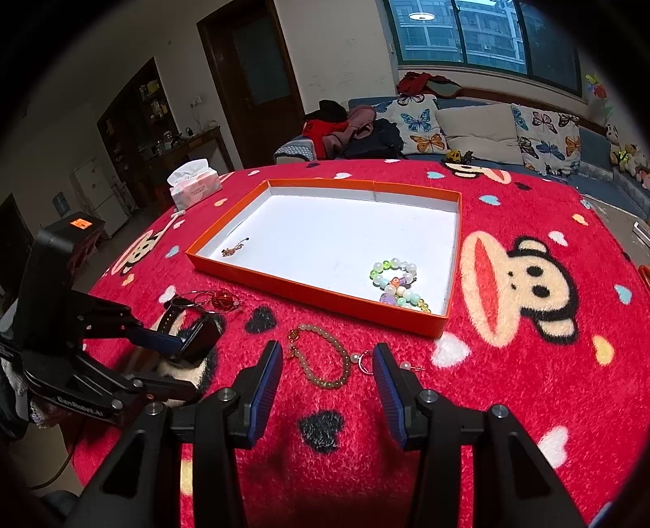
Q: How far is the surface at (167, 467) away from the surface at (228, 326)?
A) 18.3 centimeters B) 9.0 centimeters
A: A
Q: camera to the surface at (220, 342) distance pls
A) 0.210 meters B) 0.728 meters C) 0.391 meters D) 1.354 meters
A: A
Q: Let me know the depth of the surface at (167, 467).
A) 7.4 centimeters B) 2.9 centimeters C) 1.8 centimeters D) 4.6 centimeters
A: D
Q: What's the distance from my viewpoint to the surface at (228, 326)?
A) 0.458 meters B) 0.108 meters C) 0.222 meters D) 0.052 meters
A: C
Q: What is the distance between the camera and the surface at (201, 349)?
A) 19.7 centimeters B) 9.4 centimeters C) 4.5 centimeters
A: A
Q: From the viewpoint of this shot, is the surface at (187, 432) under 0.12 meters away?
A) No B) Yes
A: B
